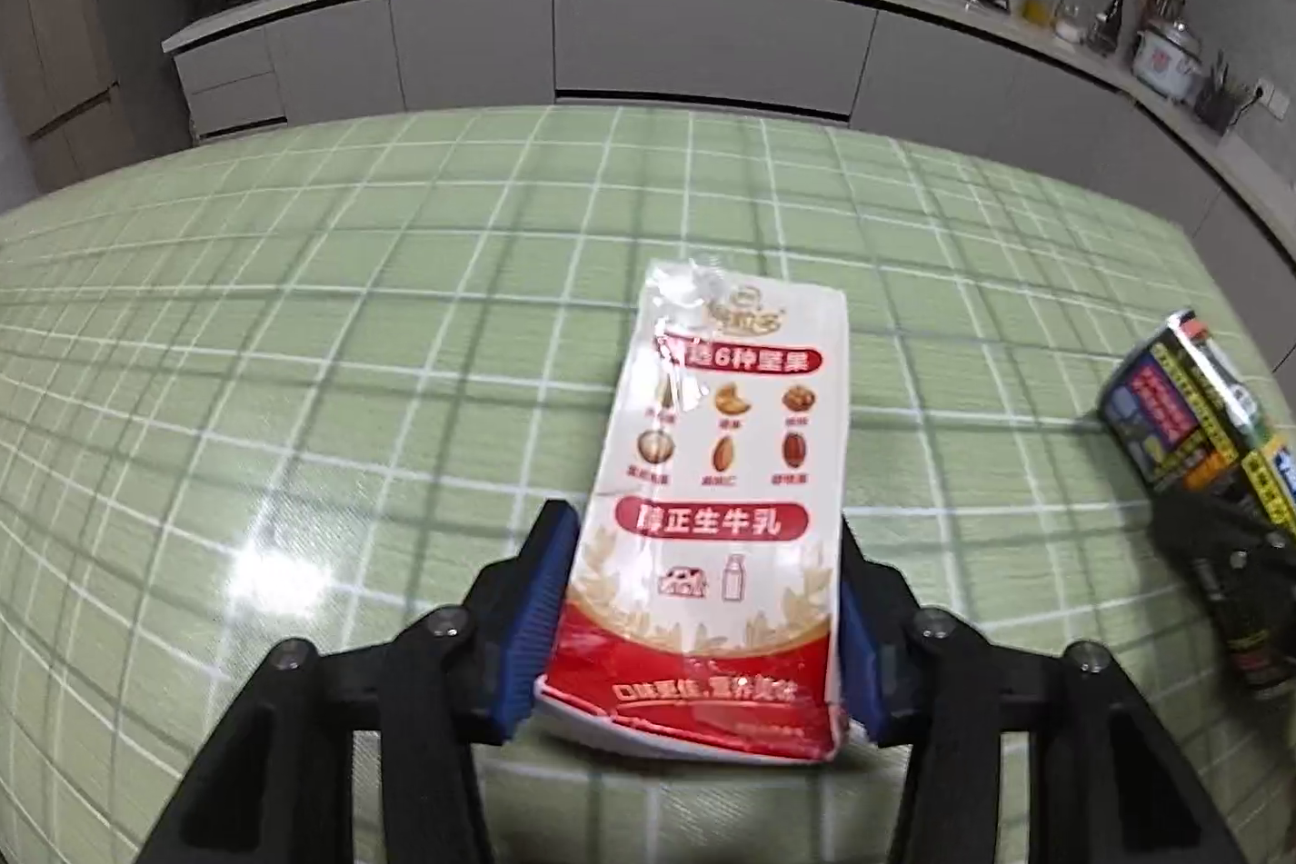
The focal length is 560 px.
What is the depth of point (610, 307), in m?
0.181
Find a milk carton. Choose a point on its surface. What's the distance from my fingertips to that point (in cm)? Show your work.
Where the fingertips would meet: at (685, 520), depth ≈ 13.1 cm
Milk carton: at (722, 511), depth ≈ 10.4 cm
Forward = object depth - fingertip depth = 10.4 - 13.1 = -2.7 cm
Right of the fingertips ≈ 0.7 cm
Down from the fingertips ≈ -0.9 cm
Total distance = √(forward² + right² + down²) = √((-2.7)² + 0.7² + (-0.9)²) = 2.9 cm
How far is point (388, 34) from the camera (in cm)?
109.3
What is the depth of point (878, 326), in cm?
18.6
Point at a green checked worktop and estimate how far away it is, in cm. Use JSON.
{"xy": [295, 392], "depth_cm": 14.8}
